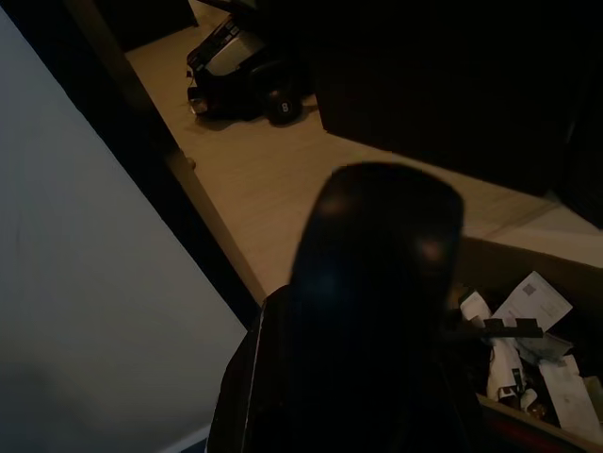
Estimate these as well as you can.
**Question:** what depth is point (52, 353) at
**Answer:** 429 mm.

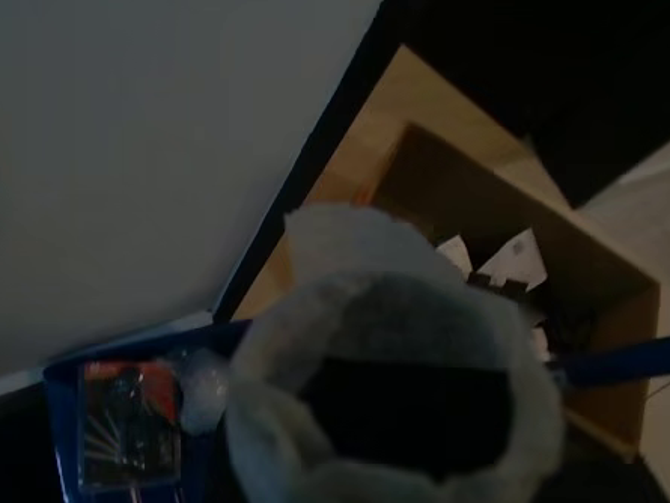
**Question:** what depth is the box @ (527, 279) at
**Answer:** 911 mm.

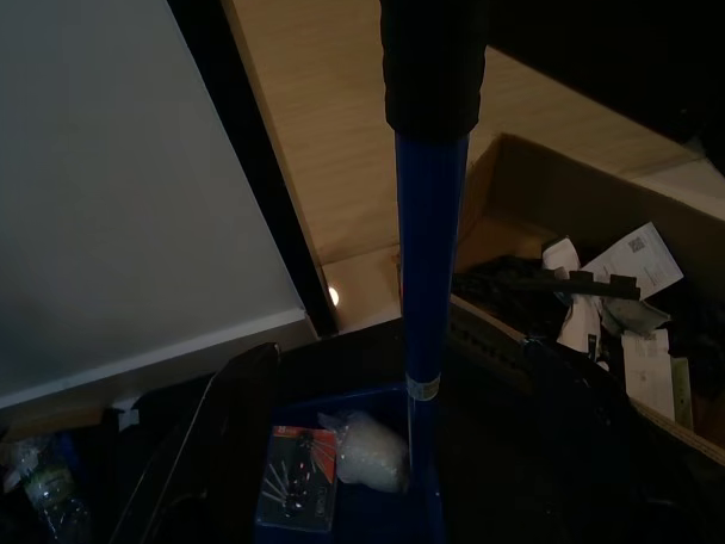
**Question:** what depth is the small card @ (293, 492) at
**Answer:** 606 mm.

